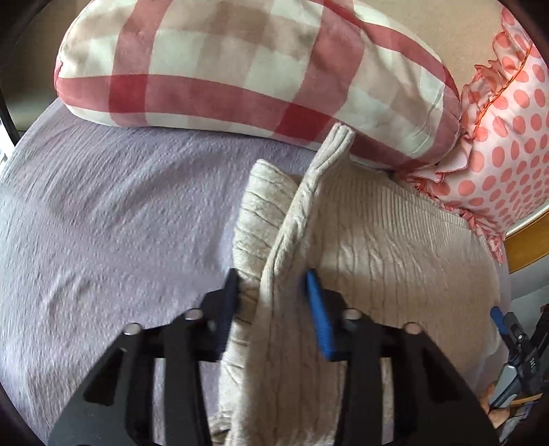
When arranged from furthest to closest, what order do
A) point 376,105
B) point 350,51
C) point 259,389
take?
point 376,105 > point 350,51 > point 259,389

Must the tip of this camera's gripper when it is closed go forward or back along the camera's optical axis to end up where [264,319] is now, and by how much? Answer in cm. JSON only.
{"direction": "back", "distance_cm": 3.8}

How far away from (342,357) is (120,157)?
193 millimetres

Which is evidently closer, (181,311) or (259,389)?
(259,389)

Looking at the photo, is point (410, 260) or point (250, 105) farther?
point (410, 260)

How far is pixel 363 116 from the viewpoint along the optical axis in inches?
5.27

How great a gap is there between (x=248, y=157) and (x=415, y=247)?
18.5 cm

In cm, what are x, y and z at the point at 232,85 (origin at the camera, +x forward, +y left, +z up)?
(11.4, 2.6, 9.1)

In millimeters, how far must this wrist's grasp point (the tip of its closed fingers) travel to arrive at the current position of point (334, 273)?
42

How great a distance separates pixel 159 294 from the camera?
0.363 feet

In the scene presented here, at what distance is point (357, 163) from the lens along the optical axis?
0.620 ft

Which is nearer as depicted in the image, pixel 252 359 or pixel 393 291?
pixel 252 359

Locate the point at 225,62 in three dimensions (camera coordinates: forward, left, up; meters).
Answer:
(0.101, 0.029, 0.103)

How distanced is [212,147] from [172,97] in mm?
55

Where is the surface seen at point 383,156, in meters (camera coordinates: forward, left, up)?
(0.172, -0.106, 0.066)

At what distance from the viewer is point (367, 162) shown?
0.186 m

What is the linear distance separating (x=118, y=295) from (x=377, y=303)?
0.177 meters

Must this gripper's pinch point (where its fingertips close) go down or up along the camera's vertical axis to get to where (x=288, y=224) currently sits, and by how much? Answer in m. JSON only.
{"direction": "up", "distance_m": 0.035}

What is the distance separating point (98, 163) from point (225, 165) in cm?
11.2

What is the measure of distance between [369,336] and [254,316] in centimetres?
5.5

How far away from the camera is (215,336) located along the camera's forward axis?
0.227 feet

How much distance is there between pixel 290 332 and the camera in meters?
0.096

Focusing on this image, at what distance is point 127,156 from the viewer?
0.133 meters

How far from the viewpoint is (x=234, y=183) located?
0.507ft

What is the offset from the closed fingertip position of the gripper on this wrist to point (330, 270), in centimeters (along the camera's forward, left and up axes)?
(0.5, -3.9, 0.5)

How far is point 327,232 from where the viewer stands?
14.8cm

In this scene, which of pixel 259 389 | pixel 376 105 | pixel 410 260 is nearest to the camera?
pixel 259 389
